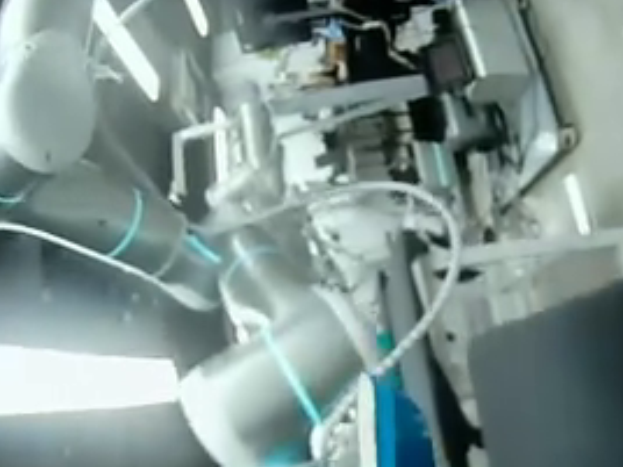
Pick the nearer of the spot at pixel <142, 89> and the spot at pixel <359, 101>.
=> the spot at pixel <359, 101>
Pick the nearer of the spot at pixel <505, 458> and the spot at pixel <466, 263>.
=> the spot at pixel <505, 458>
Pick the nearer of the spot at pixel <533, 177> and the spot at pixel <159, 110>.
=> the spot at pixel <533, 177>
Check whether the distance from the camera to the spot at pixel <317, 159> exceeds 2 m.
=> yes
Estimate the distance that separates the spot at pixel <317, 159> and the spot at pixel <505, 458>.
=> about 3.84 m
